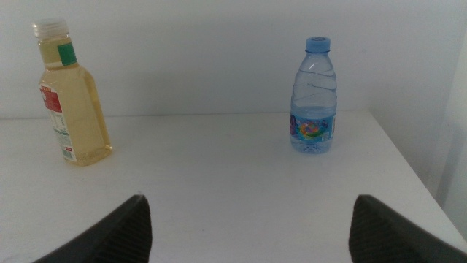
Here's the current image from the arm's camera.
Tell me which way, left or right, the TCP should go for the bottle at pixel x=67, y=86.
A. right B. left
B
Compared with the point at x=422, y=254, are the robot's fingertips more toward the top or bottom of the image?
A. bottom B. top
B
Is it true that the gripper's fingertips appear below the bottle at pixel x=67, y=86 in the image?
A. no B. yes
B
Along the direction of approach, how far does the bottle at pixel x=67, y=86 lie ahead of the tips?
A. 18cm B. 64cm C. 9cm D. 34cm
D
